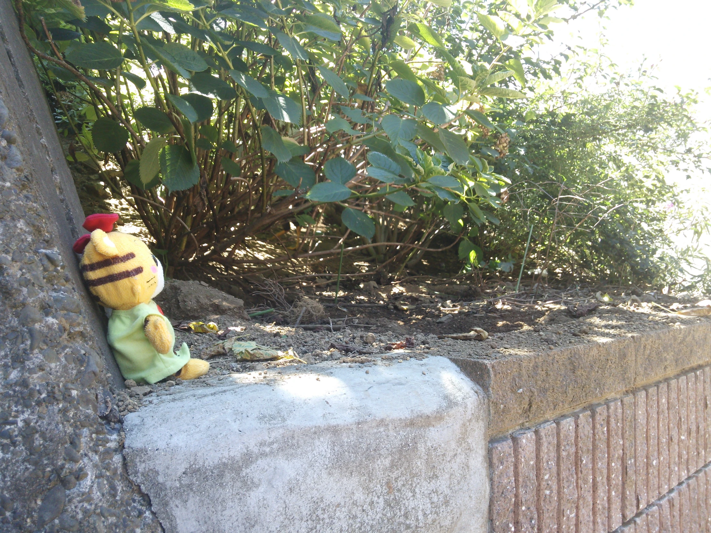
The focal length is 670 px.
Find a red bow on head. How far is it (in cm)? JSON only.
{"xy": [93, 225], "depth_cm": 67.2}
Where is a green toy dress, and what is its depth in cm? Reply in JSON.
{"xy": [140, 346], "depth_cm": 67.1}
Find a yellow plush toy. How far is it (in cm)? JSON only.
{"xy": [132, 303], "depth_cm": 67.5}
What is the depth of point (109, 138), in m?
0.932
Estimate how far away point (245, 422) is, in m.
0.584
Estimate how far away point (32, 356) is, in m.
0.541
